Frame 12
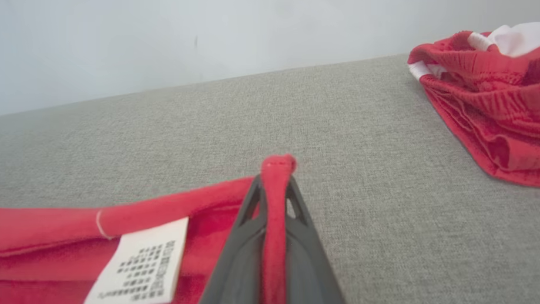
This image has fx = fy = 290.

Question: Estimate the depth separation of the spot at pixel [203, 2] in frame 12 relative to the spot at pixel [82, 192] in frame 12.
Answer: 246 mm

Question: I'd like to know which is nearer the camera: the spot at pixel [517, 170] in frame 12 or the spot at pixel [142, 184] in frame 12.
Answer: the spot at pixel [517, 170] in frame 12

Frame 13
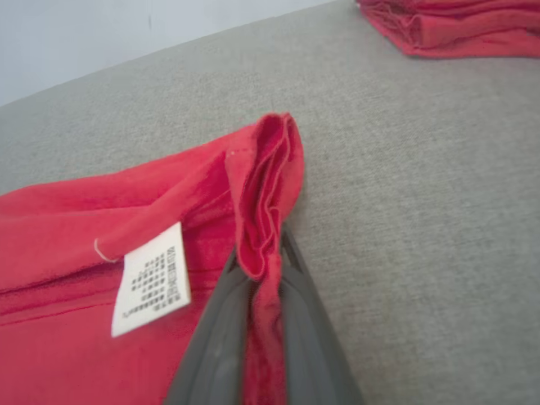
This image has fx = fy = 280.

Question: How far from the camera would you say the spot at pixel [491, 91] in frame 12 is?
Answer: 158 mm

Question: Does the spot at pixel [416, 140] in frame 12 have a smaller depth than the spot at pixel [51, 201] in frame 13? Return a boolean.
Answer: false

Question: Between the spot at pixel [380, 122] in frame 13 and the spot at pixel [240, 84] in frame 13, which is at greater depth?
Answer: the spot at pixel [240, 84] in frame 13

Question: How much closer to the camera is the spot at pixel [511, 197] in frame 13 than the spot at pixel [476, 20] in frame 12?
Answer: 318 mm

